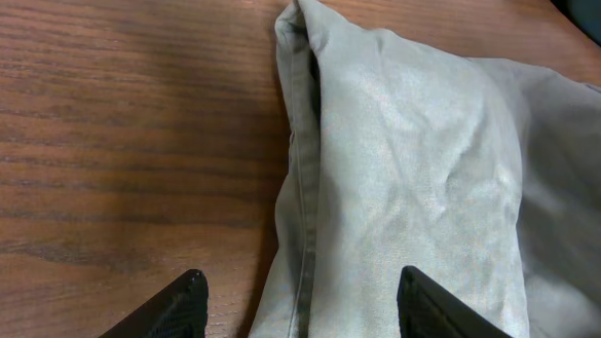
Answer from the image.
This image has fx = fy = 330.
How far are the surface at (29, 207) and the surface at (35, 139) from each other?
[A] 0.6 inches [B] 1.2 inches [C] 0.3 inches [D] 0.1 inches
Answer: B
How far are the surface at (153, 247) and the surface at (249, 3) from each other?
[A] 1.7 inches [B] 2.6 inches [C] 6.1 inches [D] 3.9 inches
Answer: C
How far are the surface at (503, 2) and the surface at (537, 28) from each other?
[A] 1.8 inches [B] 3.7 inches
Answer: A
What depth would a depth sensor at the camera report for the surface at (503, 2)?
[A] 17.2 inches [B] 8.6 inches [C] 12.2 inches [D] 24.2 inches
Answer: C
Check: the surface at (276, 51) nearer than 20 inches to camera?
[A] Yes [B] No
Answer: A
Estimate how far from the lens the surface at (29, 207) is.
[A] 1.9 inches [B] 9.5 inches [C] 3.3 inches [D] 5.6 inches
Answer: D
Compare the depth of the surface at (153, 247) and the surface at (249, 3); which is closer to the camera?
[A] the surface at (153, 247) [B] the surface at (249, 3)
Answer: A
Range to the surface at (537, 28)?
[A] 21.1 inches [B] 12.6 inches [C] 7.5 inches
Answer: B
